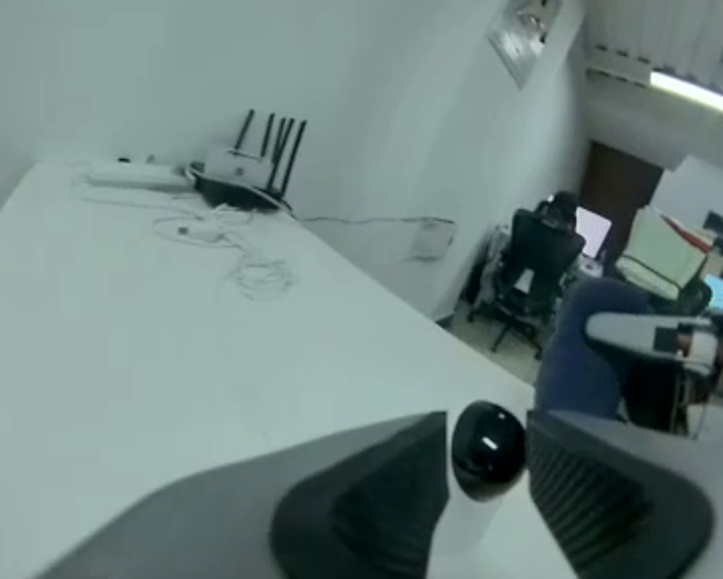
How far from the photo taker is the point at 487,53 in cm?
91.7

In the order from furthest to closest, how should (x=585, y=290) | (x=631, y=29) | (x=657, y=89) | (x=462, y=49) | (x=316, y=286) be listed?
(x=657, y=89) → (x=631, y=29) → (x=462, y=49) → (x=316, y=286) → (x=585, y=290)

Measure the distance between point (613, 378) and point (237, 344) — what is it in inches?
14.05

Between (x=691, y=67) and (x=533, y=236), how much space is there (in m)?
2.348

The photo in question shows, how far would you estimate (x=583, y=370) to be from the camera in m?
0.182

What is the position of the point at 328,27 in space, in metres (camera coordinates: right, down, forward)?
(-0.164, -0.790, 0.782)

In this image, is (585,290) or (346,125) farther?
(346,125)

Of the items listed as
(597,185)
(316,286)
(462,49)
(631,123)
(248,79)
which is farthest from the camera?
(597,185)

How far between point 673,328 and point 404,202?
1.084m

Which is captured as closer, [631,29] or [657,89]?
[631,29]

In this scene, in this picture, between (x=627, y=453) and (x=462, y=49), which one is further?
(x=462, y=49)

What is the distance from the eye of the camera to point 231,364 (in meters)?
0.309

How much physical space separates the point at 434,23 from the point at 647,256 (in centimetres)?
129.0

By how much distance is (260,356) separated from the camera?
330 millimetres

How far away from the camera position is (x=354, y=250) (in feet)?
3.700

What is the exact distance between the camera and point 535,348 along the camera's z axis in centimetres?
205.4

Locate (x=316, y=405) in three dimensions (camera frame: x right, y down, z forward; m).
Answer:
(-0.046, 0.108, 0.292)

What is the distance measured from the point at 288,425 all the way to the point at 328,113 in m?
0.987

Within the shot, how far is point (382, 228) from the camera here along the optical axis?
45.44 inches

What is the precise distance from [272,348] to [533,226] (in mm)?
1752

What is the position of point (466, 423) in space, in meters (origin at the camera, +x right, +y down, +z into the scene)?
(0.057, 0.080, 0.163)

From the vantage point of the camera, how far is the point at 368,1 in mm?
776

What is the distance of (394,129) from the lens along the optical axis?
111.3cm
